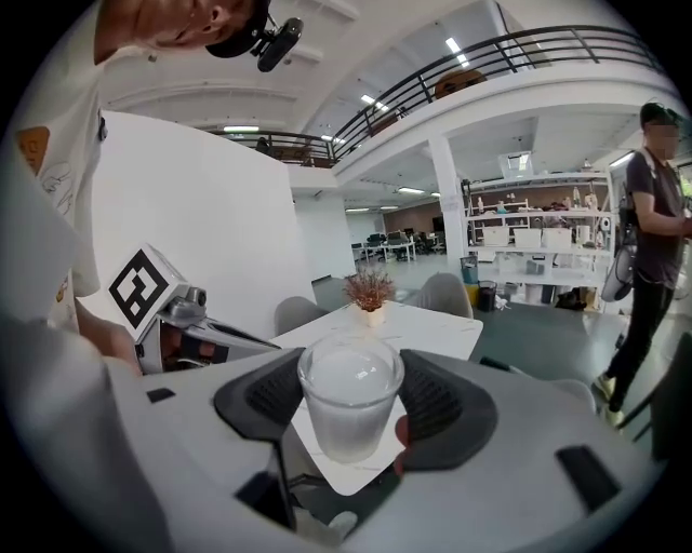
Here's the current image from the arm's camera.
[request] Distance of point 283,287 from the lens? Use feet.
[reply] 4.8
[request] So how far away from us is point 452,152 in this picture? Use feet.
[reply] 8.6
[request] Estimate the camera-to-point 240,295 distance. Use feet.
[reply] 3.9
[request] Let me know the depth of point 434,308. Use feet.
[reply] 3.5
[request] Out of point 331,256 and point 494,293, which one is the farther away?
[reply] point 331,256
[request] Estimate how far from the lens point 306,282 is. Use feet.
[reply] 5.4
